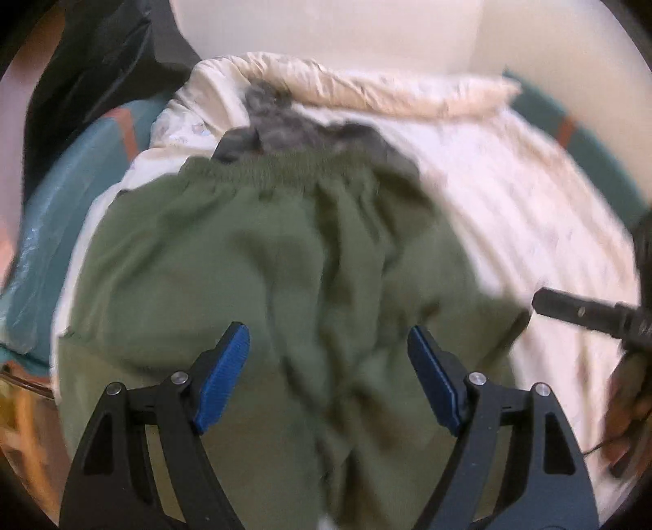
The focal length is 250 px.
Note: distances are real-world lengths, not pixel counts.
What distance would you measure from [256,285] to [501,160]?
2.153ft

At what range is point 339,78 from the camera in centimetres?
54.9

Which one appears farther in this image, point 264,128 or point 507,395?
point 264,128

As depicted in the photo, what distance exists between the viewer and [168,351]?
0.483 ft

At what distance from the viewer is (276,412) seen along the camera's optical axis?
159 millimetres

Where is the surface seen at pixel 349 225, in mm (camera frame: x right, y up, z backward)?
(21, 42, -269)

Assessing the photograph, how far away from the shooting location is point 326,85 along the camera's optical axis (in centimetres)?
55.3

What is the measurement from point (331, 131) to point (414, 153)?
17.9cm

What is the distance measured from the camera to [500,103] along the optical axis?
588 mm

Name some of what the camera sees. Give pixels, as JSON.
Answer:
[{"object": "plain off-white wall", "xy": [326, 29]}]

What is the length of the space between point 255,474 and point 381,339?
6.37 inches

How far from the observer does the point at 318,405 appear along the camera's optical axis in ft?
0.58

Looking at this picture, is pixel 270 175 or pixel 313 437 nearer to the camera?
pixel 313 437

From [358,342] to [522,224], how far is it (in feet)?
1.36

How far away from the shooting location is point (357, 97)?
550 mm

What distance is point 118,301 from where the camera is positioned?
6.19 inches

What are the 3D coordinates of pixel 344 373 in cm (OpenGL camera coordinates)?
(1.2, -9.0, -19.4)

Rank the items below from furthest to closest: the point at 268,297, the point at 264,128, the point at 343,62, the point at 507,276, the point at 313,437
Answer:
the point at 343,62, the point at 264,128, the point at 507,276, the point at 268,297, the point at 313,437
